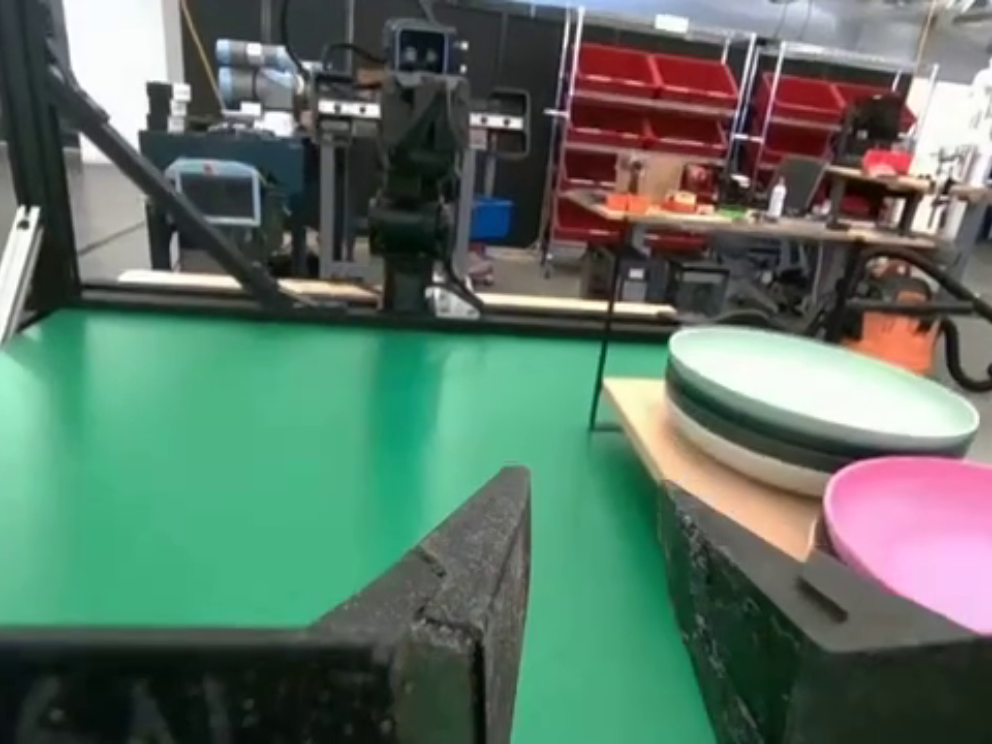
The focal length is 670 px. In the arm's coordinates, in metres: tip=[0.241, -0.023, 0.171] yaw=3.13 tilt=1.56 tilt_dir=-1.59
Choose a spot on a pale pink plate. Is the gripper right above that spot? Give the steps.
Pale pink plate: at (974, 536)
Spot straight below the gripper: below the image
Gap right in the image ≈ 0.243 m
Gap up in the image ≈ 0.199 m
Image right, in the arm's axes = (cos(yaw), sin(yaw)) = (cos(3.13), sin(3.13)) = (-1.000, 0.012)
Image up, in the arm's axes = (-sin(yaw), cos(yaw)) = (-0.012, -1.000)
Move = gap right × image right + gap up × image up = 0.243 × (-1.000, 0.012) + 0.199 × (-0.012, -1.000) = (-0.245, -0.196) m
Target = tip + move = (0.241, -0.023) + (-0.245, -0.196) = (-0.004, -0.219) m
Length of the move = √((-0.245)² + (-0.196)²) = 0.314 m
Lined up (within 0.02 m)? 0.314 ≥ 0.02, so no
